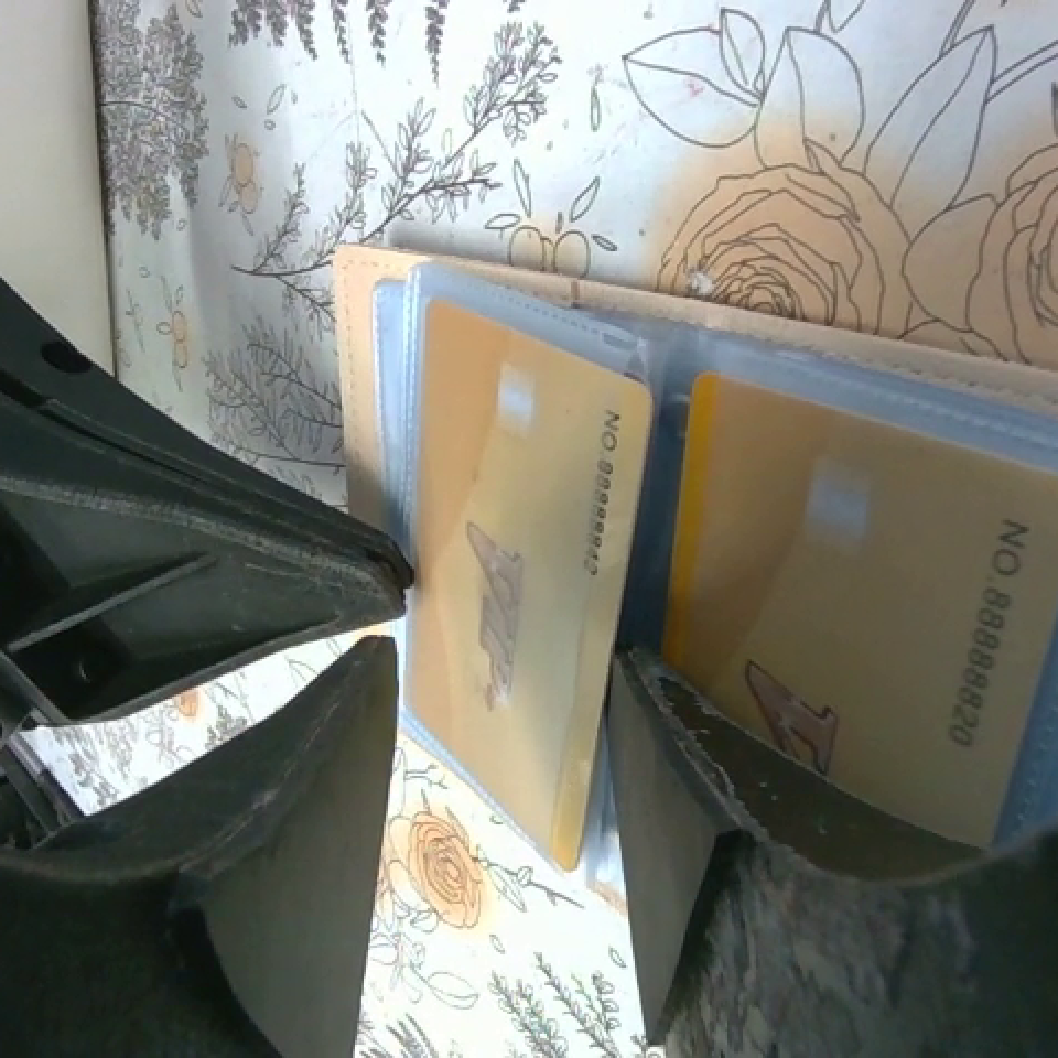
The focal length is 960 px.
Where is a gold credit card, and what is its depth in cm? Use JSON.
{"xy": [876, 541], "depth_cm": 10.6}
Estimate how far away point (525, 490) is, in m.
0.147
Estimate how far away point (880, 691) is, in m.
0.109
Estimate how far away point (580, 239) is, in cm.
14.9
